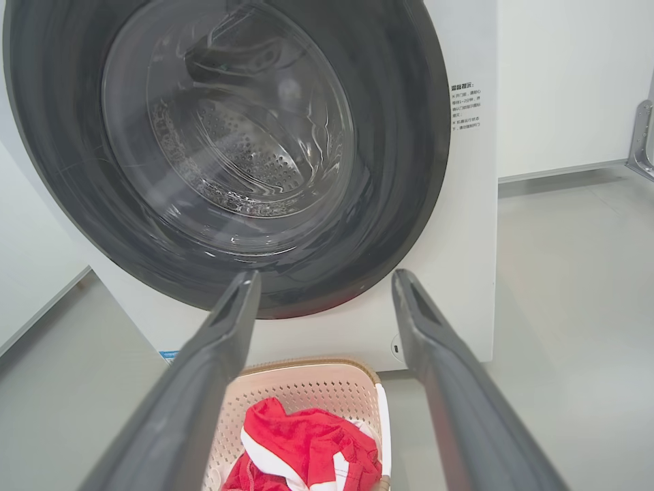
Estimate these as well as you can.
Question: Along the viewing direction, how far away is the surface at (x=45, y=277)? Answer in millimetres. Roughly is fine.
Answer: around 1157 millimeters

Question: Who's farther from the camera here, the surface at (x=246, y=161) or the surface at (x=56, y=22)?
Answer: the surface at (x=246, y=161)

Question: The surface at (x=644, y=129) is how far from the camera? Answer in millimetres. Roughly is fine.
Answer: around 922 millimeters

